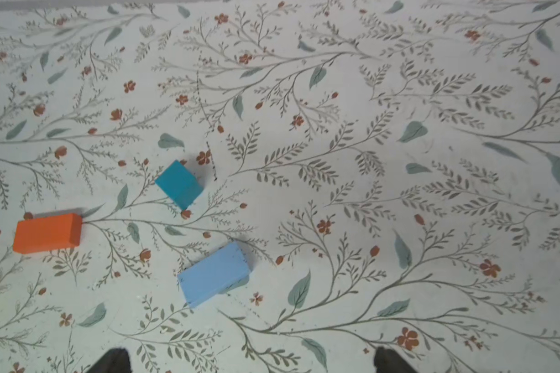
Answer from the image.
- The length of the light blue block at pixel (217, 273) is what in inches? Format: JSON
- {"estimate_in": 2.4}
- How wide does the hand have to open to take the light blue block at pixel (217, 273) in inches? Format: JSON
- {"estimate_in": 1.2}
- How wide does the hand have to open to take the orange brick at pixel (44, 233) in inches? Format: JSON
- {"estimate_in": 1.3}
